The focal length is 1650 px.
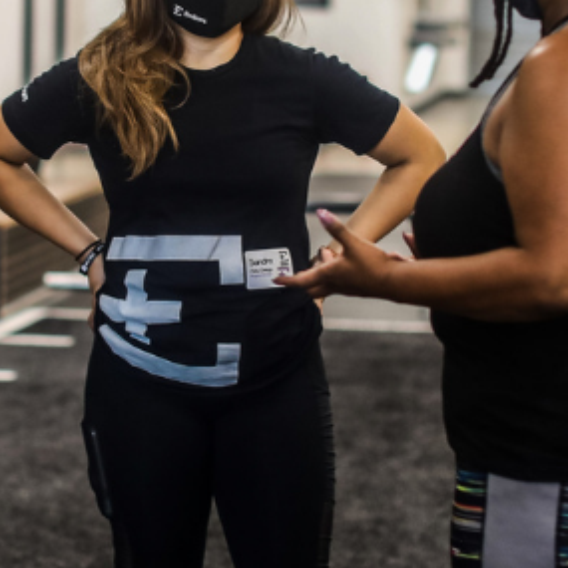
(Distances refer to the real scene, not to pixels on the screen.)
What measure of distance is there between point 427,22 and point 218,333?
13.1 metres

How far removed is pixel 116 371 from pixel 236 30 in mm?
456

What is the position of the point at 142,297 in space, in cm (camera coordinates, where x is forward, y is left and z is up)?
(201, 17, -2)

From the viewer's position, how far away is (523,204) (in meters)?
1.49

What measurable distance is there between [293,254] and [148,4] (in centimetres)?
36

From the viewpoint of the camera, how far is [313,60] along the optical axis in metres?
2.09

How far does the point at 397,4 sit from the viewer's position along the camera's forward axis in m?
13.5

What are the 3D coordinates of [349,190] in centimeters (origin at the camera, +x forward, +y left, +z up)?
(1039, -41, 59)

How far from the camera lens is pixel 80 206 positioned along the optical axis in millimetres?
7095

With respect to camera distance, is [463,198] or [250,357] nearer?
[463,198]

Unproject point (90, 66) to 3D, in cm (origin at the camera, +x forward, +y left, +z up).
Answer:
(203, 24, 27)

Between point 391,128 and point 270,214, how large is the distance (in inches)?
9.3

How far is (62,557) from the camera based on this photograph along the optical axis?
3.55 m

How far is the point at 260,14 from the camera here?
2.11 meters

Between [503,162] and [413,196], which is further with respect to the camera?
[413,196]

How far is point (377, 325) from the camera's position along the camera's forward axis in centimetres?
625

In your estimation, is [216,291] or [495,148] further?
[216,291]

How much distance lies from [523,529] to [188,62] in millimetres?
780

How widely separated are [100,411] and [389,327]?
421cm

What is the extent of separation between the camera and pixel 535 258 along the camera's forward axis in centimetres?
147

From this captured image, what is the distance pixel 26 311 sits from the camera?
6.26 meters
